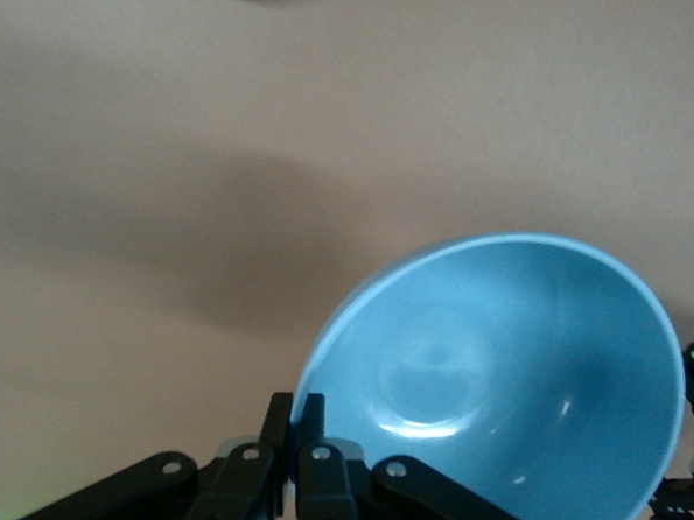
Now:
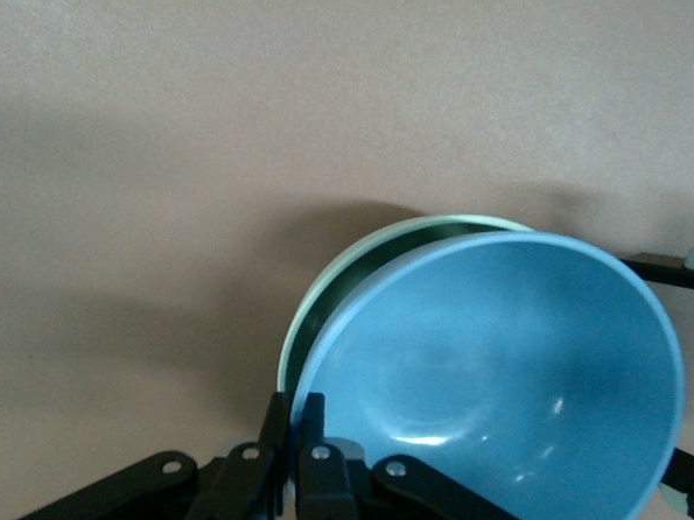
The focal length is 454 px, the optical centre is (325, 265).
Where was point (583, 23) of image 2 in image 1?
[598, 210]
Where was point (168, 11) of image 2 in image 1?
[358, 201]
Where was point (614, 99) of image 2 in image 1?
[615, 251]
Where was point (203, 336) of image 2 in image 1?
hidden
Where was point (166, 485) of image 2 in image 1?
on the gripper
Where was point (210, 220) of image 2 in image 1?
hidden
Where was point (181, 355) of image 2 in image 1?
hidden
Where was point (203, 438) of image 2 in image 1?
hidden
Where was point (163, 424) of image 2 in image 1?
hidden
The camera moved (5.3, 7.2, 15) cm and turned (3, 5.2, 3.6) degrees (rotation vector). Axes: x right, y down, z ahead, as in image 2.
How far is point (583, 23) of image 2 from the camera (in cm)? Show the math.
Match in image 1: (598, 210)
Lens distortion: small
With the camera's turn undone = (598, 210) rotated by (-3, -5.2, -3.6) degrees = (540, 221)
Shift in y = 221 - 23 = 198 px
Pixels from centre = 221 - 265 = -44 px
Depth = (focal length · move down - pixels from centre · move ahead) / shift = (454 · 7.2 - (-44) · 15) / 198 = (3268.8 - (-660)) / 198 = 3928.8 / 198 = 19.8 cm
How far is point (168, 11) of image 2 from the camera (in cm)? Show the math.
Match in image 1: (358, 201)
Lens distortion: small
With the camera's turn undone = (358, 201) rotated by (-3, -5.2, -3.6) degrees = (313, 225)
Shift in y = 225 - 11 = 214 px
Pixels from centre = 225 - 265 = -40 px
Depth = (focal length · move down - pixels from centre · move ahead) / shift = (454 · 7.2 - (-40) · 15) / 214 = (3268.8 - (-600)) / 214 = 3868.8 / 214 = 18.1 cm
